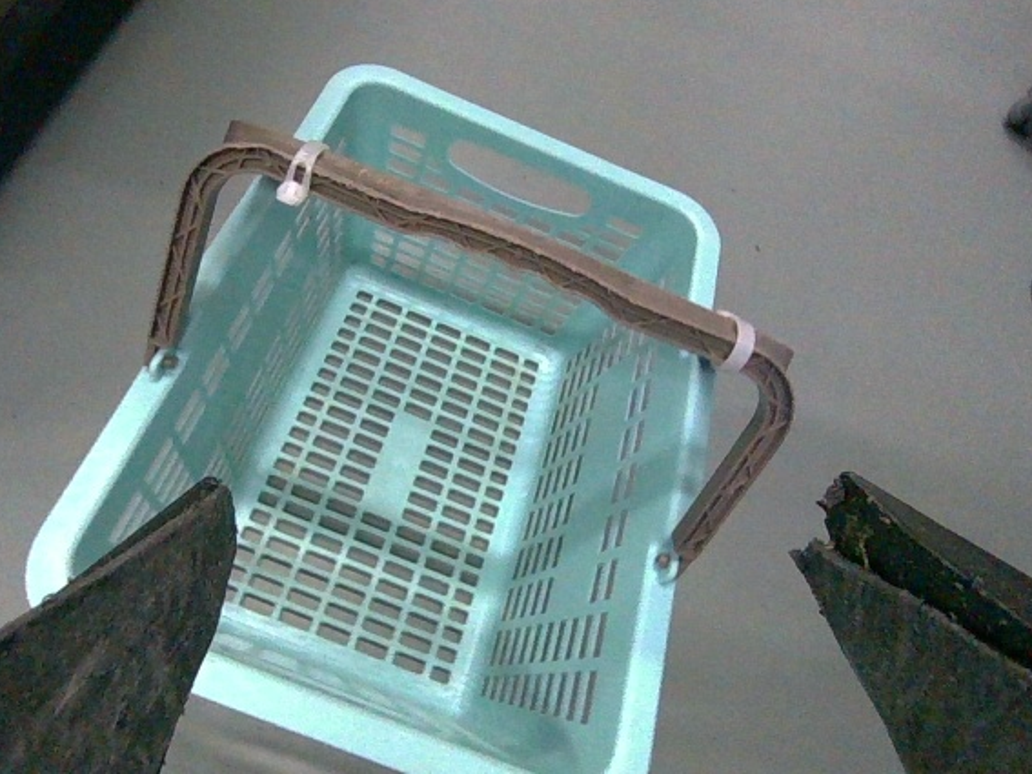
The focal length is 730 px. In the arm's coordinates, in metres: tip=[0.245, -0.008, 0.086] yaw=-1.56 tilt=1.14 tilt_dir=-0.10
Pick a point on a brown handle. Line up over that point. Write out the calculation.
Brown handle: pixel (348, 183)
Spot straight below the gripper: (325, 721)
Offset right in the picture ≈ -0.023 m, ignoring height (the point only appears right of the landing spot because of the viewpoint)
Offset up in the picture ≈ 0.177 m
Picture right, in the arm's axes = (cos(yaw), sin(yaw)) = (cos(-1.56), sin(-1.56)) = (0.011, -1.000)
Picture up, in the arm's axes = (-sin(yaw), cos(yaw)) = (1.000, 0.011)
Move = offset right * picture right + offset up * picture up = -0.023 * (0.011, -1.000) + 0.177 * (1.000, 0.011) = (0.177, 0.025) m
Goal = tip + move = (0.245, -0.008) + (0.177, 0.025) = (0.422, 0.017) m
Length of the move = sqrt(0.177^2 + 0.025^2) = 0.179 m
Lined up before moving (within 0.02 m)? 0.179 >= 0.02, so no
